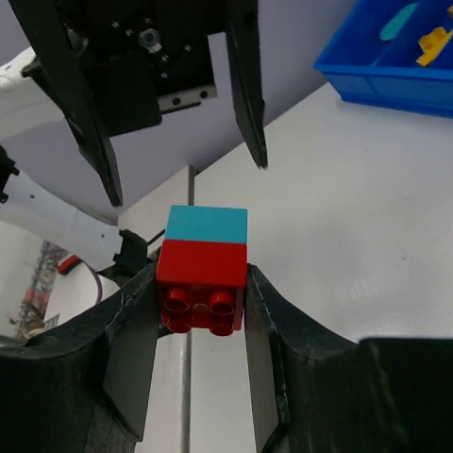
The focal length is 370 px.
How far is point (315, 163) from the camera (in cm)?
58.7
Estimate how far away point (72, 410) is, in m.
0.060
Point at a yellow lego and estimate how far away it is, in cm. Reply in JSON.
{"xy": [431, 42], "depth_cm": 49.7}
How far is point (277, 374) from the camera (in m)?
0.061
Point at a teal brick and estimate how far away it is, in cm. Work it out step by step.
Position in the image: (205, 224)
Opposite edges: (168, 221), (247, 226)
Size in the image = √((247 - 168)² + (226 - 221)²) = 79 px
Actual size ≈ 3.1 cm
Distance = focal length × actual size / size in the image = 370 × 3.1 / 79 = 14.5 cm
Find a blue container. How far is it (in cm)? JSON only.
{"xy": [373, 71], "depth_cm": 47.3}
